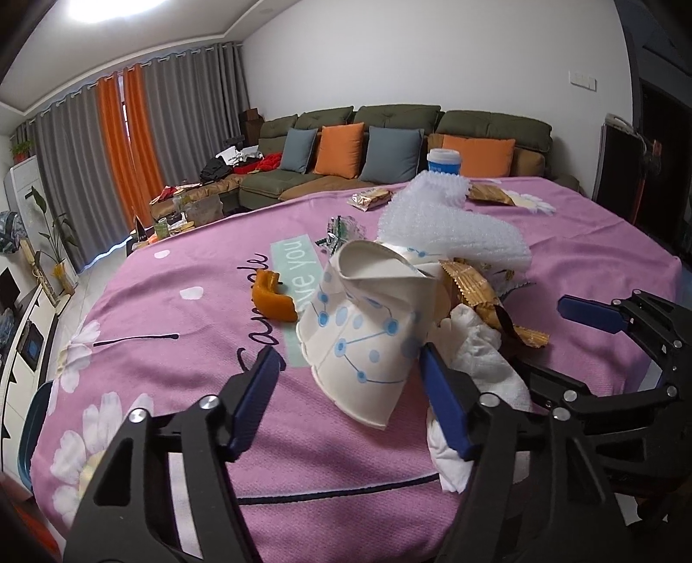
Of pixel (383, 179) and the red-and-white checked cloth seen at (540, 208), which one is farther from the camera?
No red-and-white checked cloth in view, so I can't say.

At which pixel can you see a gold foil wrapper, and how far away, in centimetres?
(472, 286), 12 cm

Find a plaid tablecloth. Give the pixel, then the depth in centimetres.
I don't see any plaid tablecloth in this image.

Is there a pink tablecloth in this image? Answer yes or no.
Yes.

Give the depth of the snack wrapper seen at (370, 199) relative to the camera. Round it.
36 cm.

